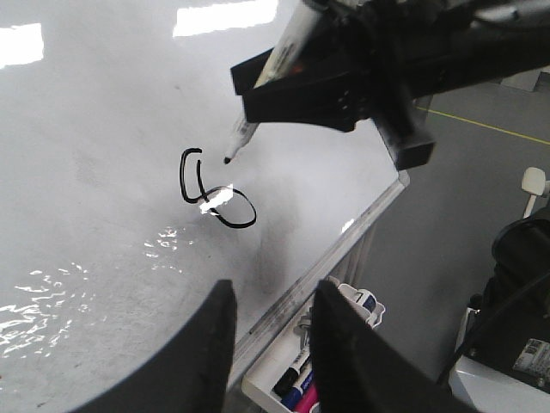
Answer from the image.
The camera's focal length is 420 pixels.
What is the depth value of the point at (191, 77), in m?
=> 0.376 m
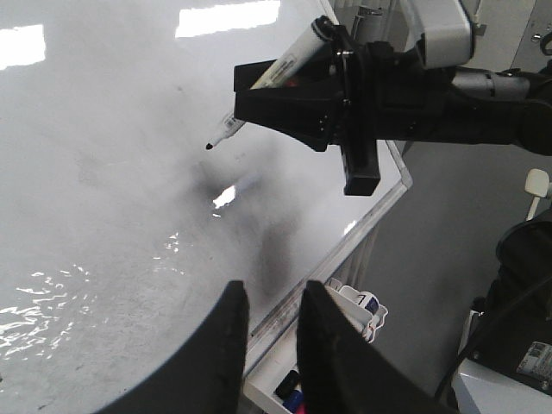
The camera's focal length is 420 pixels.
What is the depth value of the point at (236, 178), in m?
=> 0.384 m
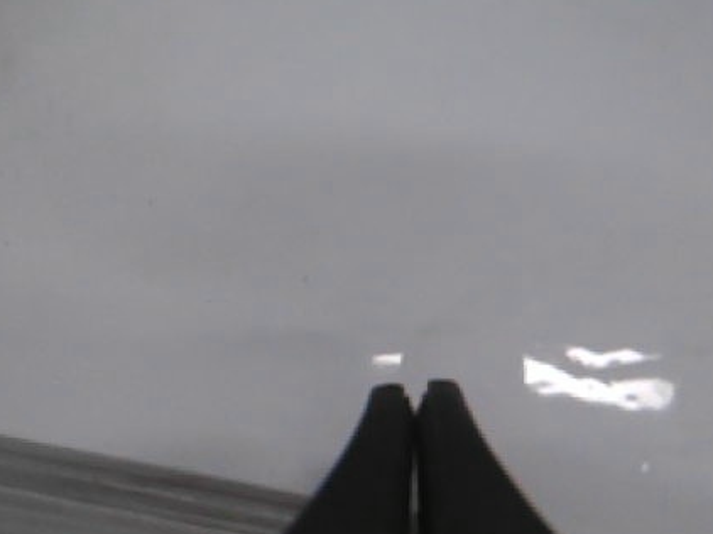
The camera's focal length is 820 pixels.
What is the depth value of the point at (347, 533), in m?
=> 0.079 m
